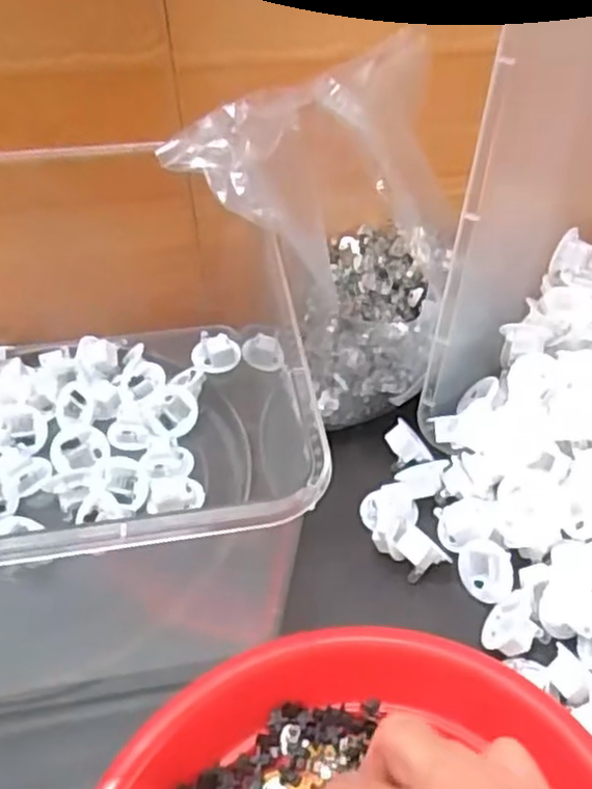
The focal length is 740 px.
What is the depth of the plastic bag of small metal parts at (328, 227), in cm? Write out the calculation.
Opposite edges: (268, 89), (403, 404)
Actual size ≈ 20.9 cm
Apparent size = √((403 - 268)² + (404 - 89)²) = 343 px
Distance from the camera = focal length · actual size / apparent size = 740 · 20.9 / 343 = 45.1 cm
